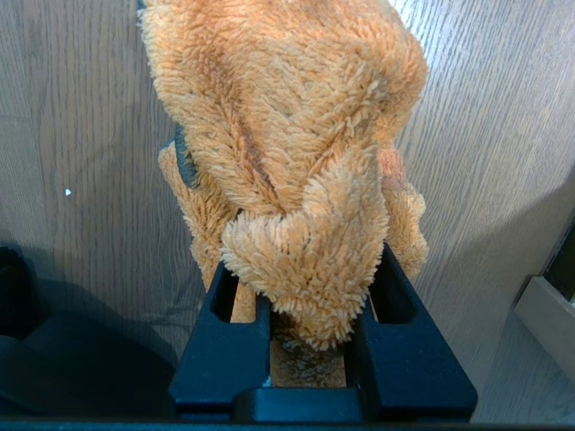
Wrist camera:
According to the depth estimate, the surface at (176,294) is 19.7 inches from the camera.
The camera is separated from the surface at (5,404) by 11.0 inches.
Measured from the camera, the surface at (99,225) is 18.0 inches away.
